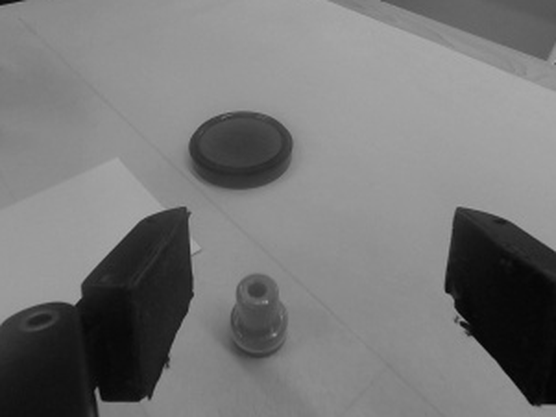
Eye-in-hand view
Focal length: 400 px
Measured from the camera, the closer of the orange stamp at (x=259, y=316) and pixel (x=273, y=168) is the orange stamp at (x=259, y=316).
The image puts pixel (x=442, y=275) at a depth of 21.3 cm.
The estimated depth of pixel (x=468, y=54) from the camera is 42.1 cm.
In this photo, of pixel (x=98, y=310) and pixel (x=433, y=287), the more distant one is pixel (x=433, y=287).
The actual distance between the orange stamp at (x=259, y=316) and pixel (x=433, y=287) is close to 9.9 cm.
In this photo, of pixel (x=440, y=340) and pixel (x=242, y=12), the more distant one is pixel (x=242, y=12).
